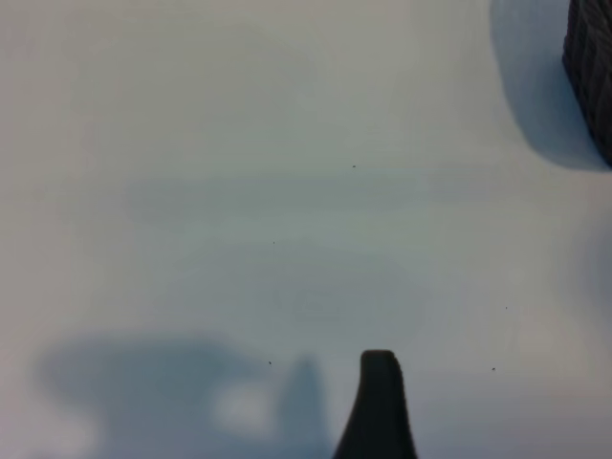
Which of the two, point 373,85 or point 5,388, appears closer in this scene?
point 5,388

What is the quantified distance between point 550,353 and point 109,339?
236mm

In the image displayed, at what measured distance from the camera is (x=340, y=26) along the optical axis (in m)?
0.38

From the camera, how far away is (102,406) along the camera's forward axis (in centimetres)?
24.9

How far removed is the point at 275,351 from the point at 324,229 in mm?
77

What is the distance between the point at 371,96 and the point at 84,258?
21.4cm

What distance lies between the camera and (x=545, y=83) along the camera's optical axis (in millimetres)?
367

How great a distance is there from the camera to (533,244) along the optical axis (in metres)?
0.30

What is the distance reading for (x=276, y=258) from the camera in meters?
0.29

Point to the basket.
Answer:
[591,67]

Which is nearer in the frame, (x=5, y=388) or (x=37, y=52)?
(x=5, y=388)

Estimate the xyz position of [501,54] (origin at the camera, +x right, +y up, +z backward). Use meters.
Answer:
(0.144, 0.124, -0.379)

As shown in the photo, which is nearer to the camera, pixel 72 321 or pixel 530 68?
pixel 72 321

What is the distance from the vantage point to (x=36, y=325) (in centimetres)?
26.6

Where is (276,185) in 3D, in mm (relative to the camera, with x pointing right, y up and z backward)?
(-22, 19, -311)

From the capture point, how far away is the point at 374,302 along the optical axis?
0.28 metres

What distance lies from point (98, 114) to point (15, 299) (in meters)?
0.13

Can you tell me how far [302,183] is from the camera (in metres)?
0.31
